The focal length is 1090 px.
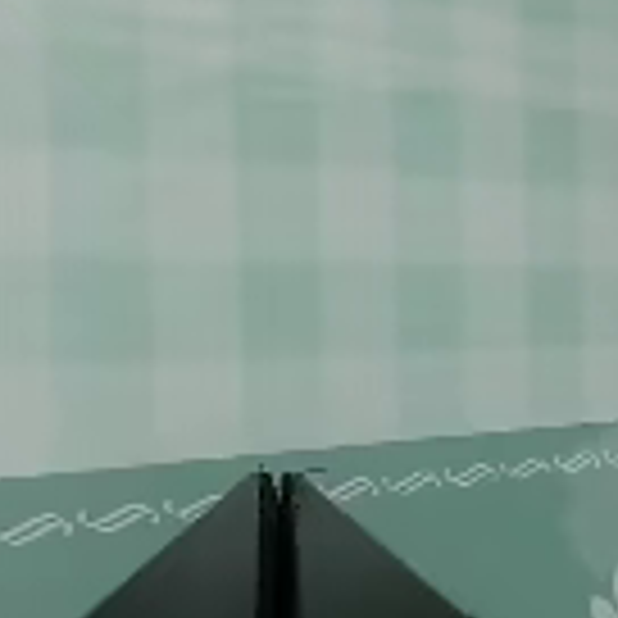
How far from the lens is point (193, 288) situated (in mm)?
417

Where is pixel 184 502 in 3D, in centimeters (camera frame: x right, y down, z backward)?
(-4.7, 7.3, -41.0)

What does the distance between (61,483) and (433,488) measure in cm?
17.1

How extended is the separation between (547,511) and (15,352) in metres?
0.27

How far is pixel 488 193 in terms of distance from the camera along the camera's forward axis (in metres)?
0.50

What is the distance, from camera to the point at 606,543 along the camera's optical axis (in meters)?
0.54

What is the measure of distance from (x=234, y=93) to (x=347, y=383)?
12.7 cm

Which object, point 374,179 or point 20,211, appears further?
point 374,179

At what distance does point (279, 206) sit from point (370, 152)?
0.05 m

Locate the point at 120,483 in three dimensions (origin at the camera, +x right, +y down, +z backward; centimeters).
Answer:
(-6.9, 6.4, -39.6)

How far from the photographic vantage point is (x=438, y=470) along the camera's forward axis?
47.9 cm

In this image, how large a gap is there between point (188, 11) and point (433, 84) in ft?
0.40

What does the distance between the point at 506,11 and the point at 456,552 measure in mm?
251

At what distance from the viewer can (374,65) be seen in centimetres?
47.2

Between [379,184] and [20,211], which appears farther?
[379,184]

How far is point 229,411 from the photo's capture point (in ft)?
1.39

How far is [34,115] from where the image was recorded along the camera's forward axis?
387 mm

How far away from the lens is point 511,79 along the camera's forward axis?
0.52 m

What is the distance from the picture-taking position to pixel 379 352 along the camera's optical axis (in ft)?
1.52

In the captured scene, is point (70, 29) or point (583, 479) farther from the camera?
point (583, 479)

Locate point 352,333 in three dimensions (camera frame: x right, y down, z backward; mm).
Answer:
(18, 10, -457)
